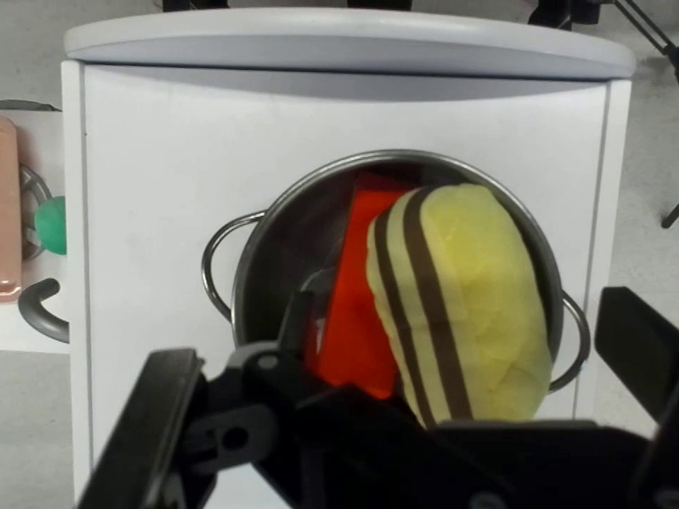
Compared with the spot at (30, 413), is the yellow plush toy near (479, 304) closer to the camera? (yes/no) Yes.
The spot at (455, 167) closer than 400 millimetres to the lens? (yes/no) Yes.
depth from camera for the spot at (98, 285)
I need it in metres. 0.264
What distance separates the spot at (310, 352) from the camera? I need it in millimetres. 136
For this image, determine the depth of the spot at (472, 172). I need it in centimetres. 18.8
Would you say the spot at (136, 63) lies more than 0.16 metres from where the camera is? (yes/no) Yes.
